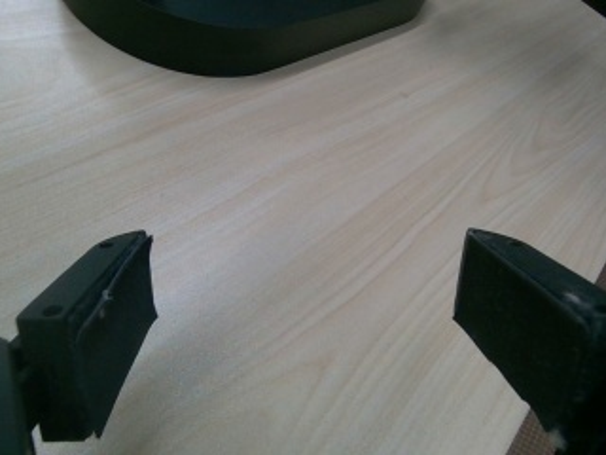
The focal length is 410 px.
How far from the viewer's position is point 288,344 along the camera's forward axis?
0.505 ft

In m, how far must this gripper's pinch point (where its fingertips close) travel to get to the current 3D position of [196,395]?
0.062

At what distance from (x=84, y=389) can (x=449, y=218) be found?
19.6cm

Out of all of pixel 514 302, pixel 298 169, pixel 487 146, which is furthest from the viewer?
pixel 487 146

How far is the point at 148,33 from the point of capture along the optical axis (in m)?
0.187

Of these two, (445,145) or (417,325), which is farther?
(445,145)

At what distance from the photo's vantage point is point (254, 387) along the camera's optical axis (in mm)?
141

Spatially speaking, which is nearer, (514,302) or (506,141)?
(514,302)

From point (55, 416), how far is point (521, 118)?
0.329 meters

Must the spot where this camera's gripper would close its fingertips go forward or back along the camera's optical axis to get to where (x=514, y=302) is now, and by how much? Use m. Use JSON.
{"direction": "back", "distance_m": 0.035}

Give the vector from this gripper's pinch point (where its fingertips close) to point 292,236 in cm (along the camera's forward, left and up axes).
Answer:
(6.5, 0.4, 0.4)

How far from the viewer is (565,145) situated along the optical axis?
12.08 inches

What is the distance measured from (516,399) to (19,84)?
0.249 m

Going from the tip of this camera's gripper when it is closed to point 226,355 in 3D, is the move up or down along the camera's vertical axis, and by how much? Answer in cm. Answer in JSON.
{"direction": "down", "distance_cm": 3.7}

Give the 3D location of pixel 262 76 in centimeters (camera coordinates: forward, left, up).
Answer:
(22.6, 2.3, 8.3)

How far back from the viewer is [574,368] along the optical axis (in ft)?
0.216

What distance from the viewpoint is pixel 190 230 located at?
162 mm

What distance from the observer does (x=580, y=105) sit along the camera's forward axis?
0.351 m

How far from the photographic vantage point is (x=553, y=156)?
0.294 metres

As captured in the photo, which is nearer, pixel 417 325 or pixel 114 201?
pixel 114 201

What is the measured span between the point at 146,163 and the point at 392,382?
0.133m

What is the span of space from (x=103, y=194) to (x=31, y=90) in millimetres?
61

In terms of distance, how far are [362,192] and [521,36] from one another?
286 mm

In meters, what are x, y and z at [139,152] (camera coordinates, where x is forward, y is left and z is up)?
(0.171, 0.071, 0.032)

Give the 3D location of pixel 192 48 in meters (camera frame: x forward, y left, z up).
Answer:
(0.194, 0.054, 0.087)

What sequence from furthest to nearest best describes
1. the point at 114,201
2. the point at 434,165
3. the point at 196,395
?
1. the point at 434,165
2. the point at 114,201
3. the point at 196,395

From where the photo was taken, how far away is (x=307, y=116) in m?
0.223
